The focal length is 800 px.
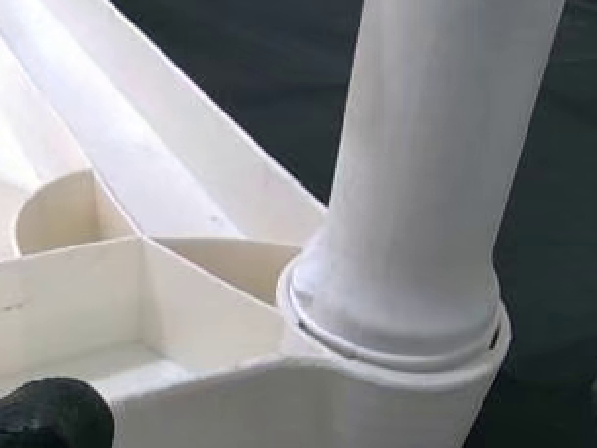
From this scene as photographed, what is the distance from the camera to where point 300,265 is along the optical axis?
7.34 inches

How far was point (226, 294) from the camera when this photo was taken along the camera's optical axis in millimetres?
188

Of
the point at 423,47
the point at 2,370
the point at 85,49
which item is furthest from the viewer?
the point at 85,49

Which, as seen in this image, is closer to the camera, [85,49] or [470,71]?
[470,71]

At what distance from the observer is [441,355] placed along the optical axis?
0.573 feet

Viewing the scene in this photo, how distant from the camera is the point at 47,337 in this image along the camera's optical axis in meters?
0.20

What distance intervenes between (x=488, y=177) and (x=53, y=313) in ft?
0.36

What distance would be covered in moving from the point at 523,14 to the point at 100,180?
122 mm

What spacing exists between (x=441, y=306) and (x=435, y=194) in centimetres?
2.7

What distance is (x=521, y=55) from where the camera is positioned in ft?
0.49

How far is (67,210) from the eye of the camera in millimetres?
216

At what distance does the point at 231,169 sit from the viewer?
0.27 meters

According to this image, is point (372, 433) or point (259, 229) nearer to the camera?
point (372, 433)

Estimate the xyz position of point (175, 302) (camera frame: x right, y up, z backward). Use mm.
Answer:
(-31, -20, -200)

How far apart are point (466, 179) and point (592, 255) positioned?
0.18 m

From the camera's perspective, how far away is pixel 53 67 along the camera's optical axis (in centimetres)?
37.8

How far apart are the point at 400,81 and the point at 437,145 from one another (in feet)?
0.05

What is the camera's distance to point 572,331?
0.881 ft

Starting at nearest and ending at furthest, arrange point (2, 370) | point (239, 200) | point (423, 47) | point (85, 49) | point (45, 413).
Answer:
1. point (45, 413)
2. point (423, 47)
3. point (2, 370)
4. point (239, 200)
5. point (85, 49)

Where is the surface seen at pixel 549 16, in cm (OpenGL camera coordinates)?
(4.6, 3.7, -14.9)

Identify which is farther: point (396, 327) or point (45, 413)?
point (396, 327)

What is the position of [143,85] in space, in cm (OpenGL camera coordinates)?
(-6.2, 5.5, -33.0)
